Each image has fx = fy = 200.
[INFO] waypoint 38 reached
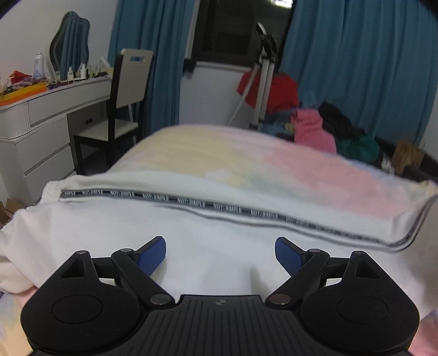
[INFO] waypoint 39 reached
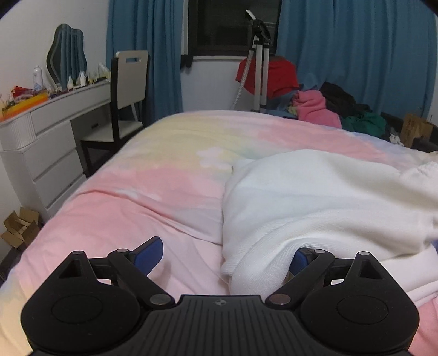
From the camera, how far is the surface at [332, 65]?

About 1212 mm

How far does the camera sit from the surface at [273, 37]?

About 1269 mm

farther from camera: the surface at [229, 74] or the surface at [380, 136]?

The surface at [229, 74]

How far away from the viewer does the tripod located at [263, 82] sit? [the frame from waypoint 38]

About 1020 mm

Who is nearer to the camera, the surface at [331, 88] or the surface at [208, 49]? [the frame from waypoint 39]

The surface at [331, 88]

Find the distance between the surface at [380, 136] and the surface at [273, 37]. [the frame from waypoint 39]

About 1104 mm

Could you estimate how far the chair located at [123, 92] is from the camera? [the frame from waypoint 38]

About 1039 mm

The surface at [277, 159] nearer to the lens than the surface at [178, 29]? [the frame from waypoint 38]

Yes

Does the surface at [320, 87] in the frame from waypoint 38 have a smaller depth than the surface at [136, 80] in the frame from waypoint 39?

No

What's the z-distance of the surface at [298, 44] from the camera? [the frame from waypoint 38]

About 1192 mm

